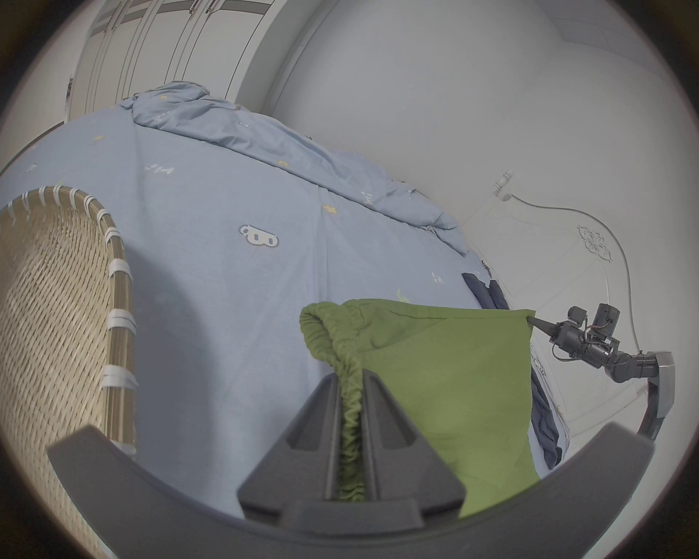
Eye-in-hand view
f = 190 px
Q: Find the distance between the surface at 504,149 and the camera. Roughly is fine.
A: ~38 in.
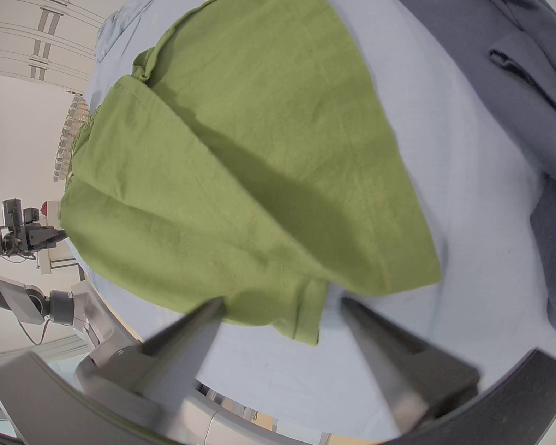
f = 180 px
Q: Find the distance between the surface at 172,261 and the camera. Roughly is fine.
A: ~5 in.
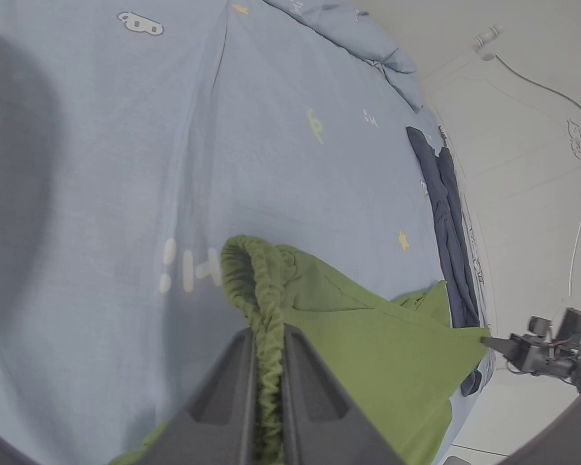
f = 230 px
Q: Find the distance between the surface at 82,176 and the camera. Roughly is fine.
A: ~4 in.
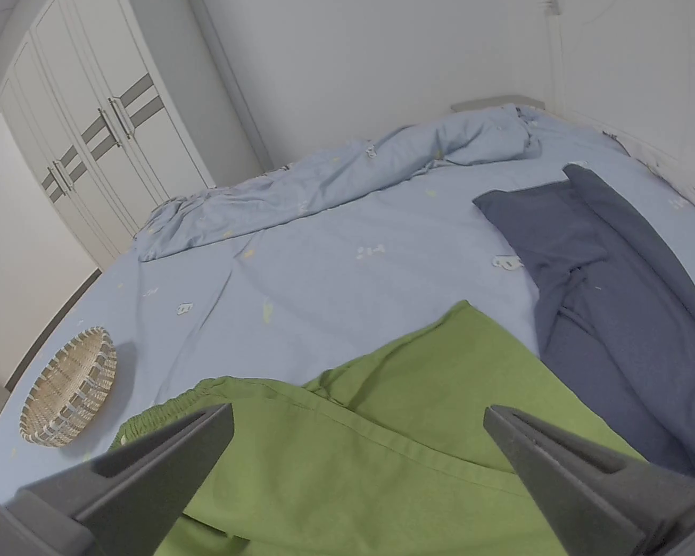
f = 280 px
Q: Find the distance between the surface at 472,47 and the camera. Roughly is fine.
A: ~42 in.
